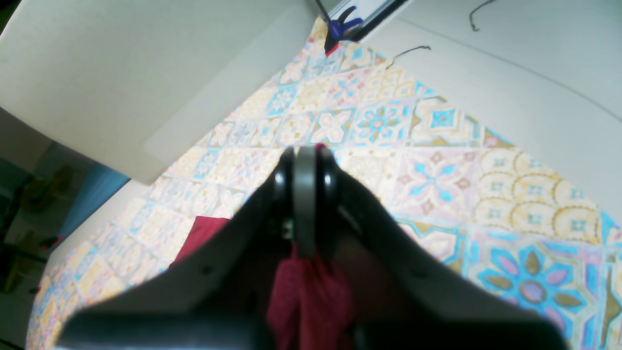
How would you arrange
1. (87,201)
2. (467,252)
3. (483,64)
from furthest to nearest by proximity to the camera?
1. (87,201)
2. (483,64)
3. (467,252)

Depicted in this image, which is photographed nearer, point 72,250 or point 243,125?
point 243,125

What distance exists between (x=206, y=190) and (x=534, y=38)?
0.60 meters

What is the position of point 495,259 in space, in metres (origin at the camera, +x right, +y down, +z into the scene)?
(0.162, 0.073, 0.232)

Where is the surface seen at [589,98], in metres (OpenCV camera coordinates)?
(0.273, -0.076, 0.256)

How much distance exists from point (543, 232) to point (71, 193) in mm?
3308

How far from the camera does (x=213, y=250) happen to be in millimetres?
64

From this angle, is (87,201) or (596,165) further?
(87,201)

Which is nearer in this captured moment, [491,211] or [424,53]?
[491,211]

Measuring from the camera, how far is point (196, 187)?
0.62m

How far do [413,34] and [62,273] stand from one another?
3.747ft

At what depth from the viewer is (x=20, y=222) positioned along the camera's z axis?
7.145 ft

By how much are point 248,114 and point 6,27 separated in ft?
1.52

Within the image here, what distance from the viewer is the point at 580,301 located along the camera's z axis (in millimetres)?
191

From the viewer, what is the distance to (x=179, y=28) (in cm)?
56.4

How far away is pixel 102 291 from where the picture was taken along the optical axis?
1.978ft

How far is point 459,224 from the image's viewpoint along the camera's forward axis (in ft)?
0.86

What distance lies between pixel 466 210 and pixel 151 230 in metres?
0.65

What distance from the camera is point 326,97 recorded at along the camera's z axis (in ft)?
1.67

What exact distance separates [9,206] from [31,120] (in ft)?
8.52

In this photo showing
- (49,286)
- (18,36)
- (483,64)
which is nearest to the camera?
(483,64)

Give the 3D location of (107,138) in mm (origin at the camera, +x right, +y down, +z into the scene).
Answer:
(-506, -93, 656)

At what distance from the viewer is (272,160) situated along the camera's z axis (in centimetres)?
50.1
